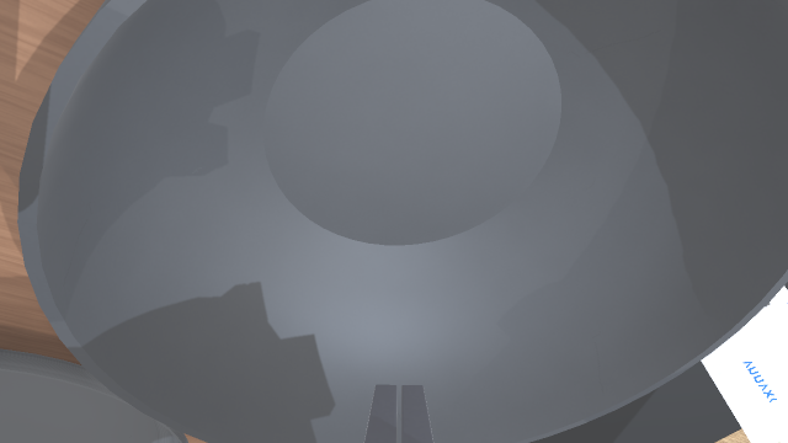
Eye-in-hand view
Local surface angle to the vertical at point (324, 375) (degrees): 28
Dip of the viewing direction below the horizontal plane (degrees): 47
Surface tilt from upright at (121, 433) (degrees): 90
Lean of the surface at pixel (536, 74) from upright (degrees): 90
